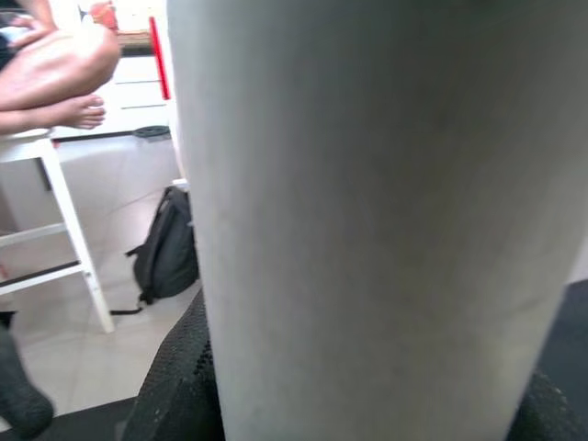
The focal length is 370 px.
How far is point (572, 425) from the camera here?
0.06 metres

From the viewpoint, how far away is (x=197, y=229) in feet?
0.21

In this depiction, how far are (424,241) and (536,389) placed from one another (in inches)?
1.66

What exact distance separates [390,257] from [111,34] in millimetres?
1044

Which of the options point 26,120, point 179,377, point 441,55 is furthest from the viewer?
point 26,120

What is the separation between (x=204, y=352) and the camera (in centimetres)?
6.7

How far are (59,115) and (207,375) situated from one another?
37.77 inches

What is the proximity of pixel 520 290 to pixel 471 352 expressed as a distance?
12 millimetres

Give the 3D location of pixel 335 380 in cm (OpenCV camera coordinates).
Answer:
(0.7, 2.7, 6.0)

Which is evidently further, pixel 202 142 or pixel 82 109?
pixel 82 109

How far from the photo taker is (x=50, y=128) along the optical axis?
840 millimetres

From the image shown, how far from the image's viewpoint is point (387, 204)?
0.161 feet

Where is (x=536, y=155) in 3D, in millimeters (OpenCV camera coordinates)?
(31, -8, 47)

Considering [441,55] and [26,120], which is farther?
[26,120]

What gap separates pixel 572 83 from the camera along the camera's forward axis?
0.04 metres

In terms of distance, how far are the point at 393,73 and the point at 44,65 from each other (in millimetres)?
1015

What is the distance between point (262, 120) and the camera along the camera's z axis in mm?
49

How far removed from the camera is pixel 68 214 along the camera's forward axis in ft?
3.13

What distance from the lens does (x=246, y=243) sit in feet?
0.18

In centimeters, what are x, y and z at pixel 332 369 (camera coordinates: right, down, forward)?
(0.6, 2.5, 6.0)

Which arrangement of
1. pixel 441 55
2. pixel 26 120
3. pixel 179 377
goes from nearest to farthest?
pixel 441 55 → pixel 179 377 → pixel 26 120

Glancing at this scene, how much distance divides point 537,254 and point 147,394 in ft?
0.21
